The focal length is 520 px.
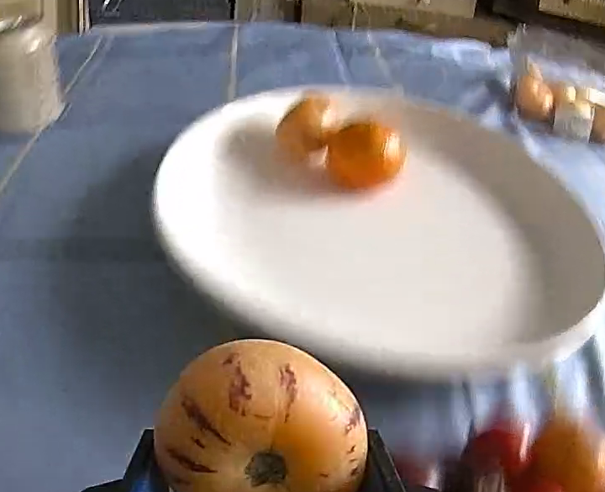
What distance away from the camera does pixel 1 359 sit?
20.7cm

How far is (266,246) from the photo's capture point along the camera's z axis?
27.3 centimetres

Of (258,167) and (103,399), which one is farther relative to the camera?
(258,167)

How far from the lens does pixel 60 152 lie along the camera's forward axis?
1.139 feet

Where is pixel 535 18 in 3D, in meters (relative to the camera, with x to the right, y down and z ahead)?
(0.631, -0.629, 1.204)

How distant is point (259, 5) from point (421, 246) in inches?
46.43

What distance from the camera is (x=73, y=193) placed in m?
0.31

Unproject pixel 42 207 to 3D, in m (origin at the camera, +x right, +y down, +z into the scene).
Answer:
(-0.162, -0.028, 0.295)

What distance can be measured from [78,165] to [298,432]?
11.87 inches

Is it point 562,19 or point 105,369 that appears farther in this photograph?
point 562,19

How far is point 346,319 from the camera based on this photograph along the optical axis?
23.8cm

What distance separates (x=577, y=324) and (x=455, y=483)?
10.0 centimetres

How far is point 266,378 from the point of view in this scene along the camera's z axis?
9.4cm

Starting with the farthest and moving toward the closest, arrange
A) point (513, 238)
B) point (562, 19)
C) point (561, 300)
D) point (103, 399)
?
1. point (562, 19)
2. point (513, 238)
3. point (561, 300)
4. point (103, 399)

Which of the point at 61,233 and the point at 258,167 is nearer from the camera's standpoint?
the point at 61,233

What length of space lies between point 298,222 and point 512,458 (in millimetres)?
173

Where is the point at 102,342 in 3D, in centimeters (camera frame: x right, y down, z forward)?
(-9.1, 4.3, 22.2)

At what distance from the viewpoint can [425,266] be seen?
27.5 centimetres

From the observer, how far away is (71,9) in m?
1.08

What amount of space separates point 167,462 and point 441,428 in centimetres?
14.5

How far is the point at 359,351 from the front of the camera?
0.18m

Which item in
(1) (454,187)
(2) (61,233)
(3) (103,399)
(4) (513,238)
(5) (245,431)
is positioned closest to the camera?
(5) (245,431)

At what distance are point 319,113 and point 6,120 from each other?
0.805 ft
